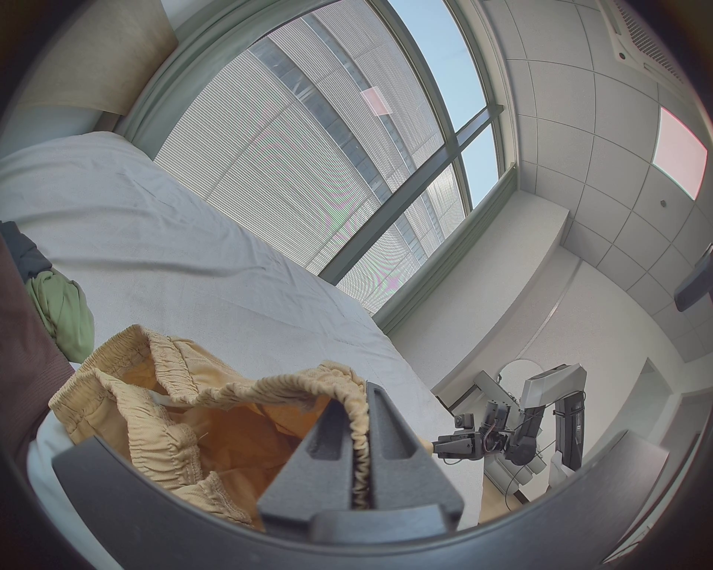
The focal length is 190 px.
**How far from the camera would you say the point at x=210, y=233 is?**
around 56 cm

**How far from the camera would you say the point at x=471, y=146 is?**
around 153 cm

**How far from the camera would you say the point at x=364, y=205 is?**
around 141 cm

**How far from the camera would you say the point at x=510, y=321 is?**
around 216 cm

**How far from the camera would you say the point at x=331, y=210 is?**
around 130 cm

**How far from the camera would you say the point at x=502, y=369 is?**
around 199 cm

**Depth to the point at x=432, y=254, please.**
around 192 cm

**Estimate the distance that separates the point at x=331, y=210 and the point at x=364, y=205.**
around 28 cm

